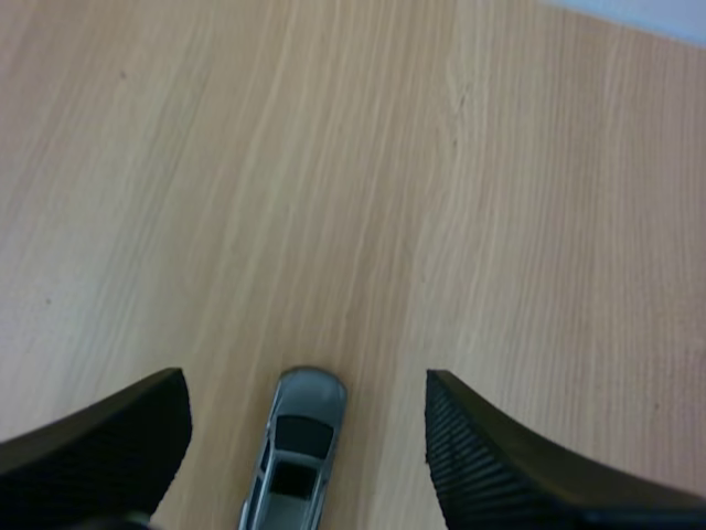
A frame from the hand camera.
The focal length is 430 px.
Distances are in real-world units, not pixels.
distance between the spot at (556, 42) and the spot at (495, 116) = 5.9 centimeters
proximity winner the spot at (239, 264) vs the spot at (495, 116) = the spot at (239, 264)
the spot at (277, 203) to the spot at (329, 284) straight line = 4.0 centimeters
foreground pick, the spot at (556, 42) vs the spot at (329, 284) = the spot at (329, 284)
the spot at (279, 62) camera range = 19.4 centimeters
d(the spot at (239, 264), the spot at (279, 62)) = 9.6 centimeters
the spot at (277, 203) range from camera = 18.0 centimeters
